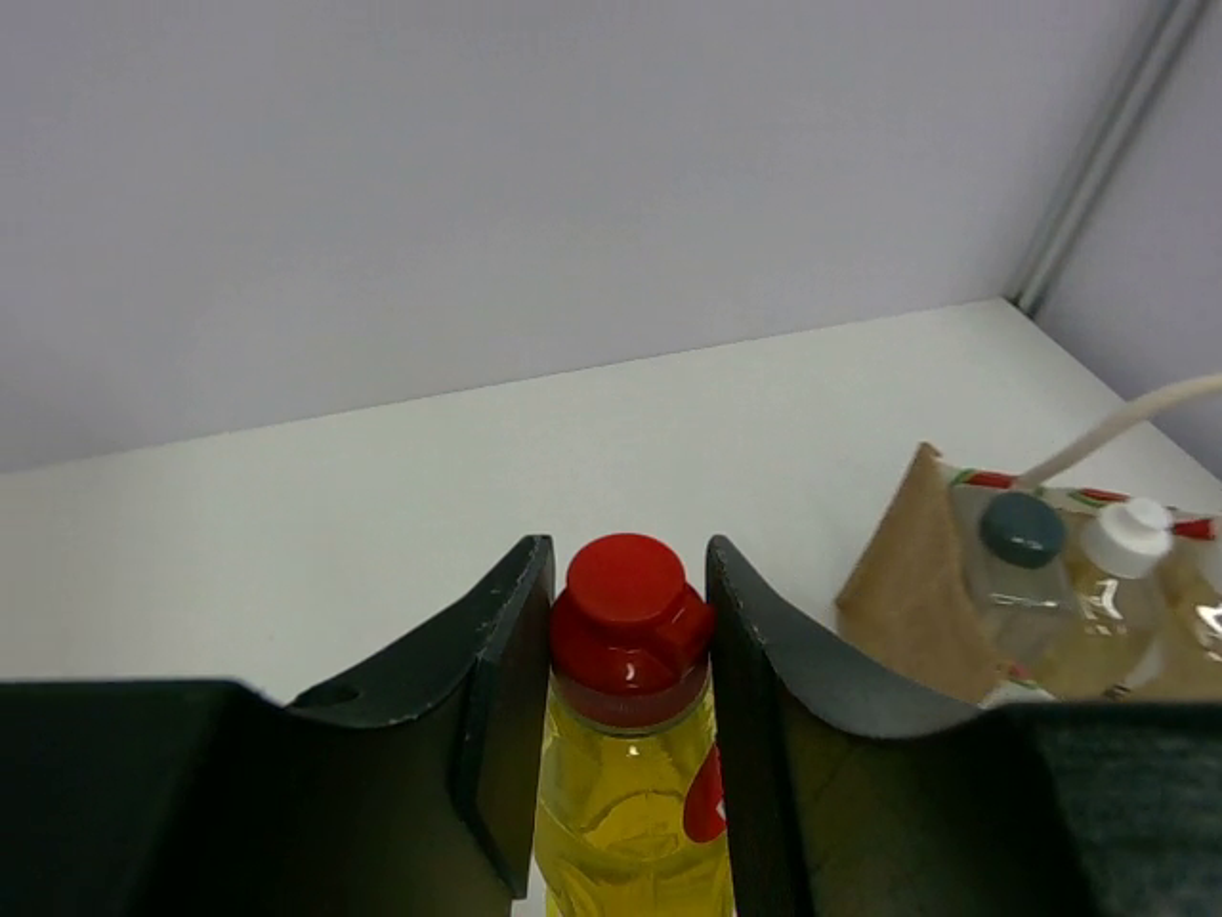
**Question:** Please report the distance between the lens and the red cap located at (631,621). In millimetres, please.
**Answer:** 118 mm

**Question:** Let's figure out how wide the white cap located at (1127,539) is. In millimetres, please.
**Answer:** 37 mm

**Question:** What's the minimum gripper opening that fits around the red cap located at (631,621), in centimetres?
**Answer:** 2.6 cm

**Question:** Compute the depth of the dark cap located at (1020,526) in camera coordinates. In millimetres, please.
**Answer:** 337 mm

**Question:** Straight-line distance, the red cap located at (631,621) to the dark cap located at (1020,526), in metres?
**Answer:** 0.284 m

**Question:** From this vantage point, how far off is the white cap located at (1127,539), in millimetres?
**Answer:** 331 mm

